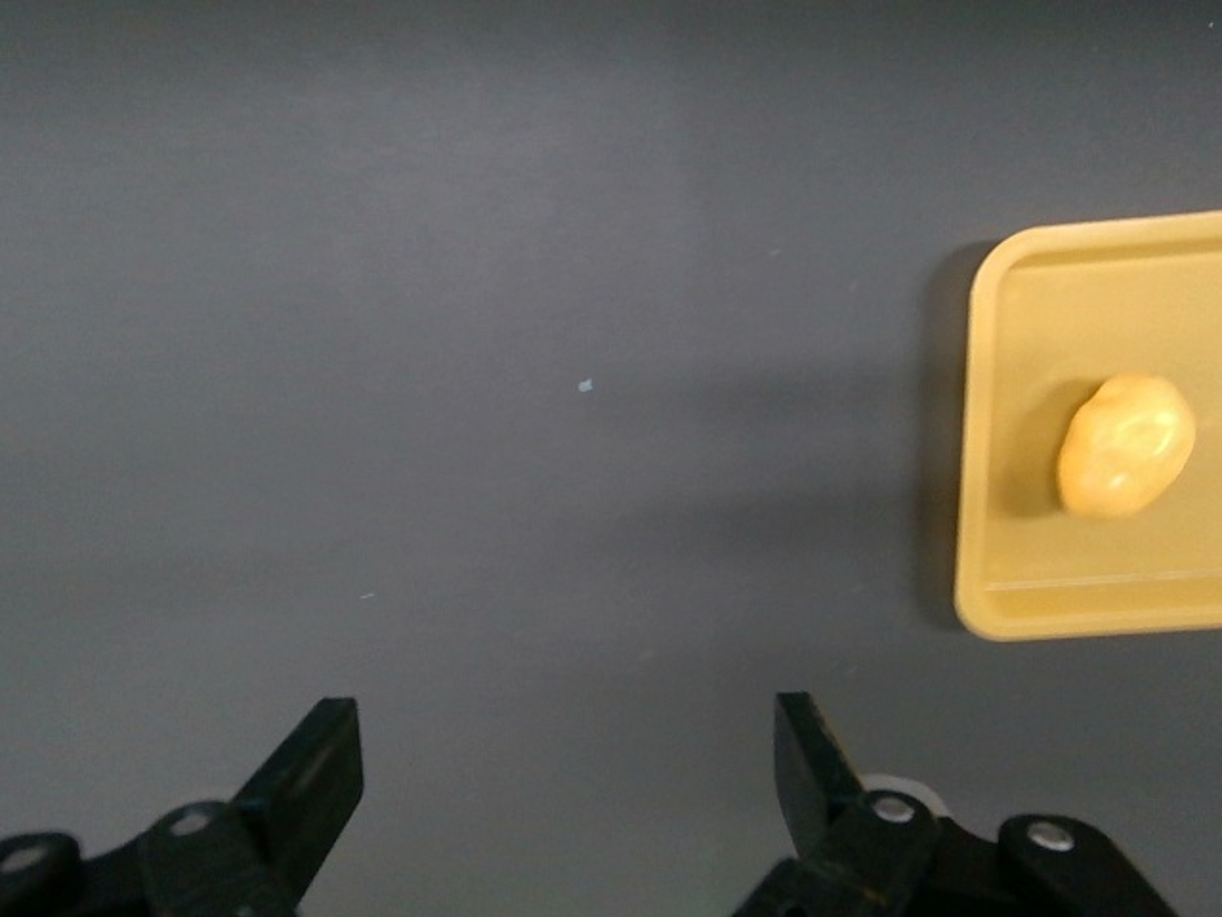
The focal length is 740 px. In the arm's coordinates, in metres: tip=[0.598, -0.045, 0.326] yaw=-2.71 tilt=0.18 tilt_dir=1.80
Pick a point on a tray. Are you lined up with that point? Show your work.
Tray: at (993, 440)
Spot straight below the gripper: (618, 430)
Gap right in the image ≈ 0.242 m
Gap up in the image ≈ -0.007 m
Image right, in the arm's axes = (cos(yaw), sin(yaw)) = (cos(-2.71), sin(-2.71)) = (-0.908, -0.418)
Image up, in the arm's axes = (-sin(yaw), cos(yaw)) = (0.418, -0.908)
Move = gap right × image right + gap up × image up = 0.242 × (-0.908, -0.418) + (-0.007) × (0.418, -0.908) = (-0.223, -0.095) m
Target = tip + move = (0.598, -0.045) + (-0.223, -0.095) = (0.375, -0.140) m
Distance to move = √((-0.223)² + (-0.095)²) = 0.242 m
Lined up (within 0.02 m)? 0.242 ≥ 0.02, so no
